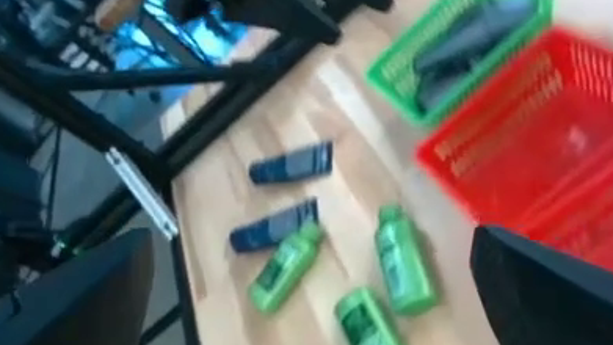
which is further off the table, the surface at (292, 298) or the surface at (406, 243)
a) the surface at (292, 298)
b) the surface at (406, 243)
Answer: b) the surface at (406, 243)
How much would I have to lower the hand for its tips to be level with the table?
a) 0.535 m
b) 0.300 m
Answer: b) 0.300 m
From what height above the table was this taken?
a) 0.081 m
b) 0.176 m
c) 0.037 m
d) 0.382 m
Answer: d) 0.382 m
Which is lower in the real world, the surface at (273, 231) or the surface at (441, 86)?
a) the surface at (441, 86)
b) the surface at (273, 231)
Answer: b) the surface at (273, 231)
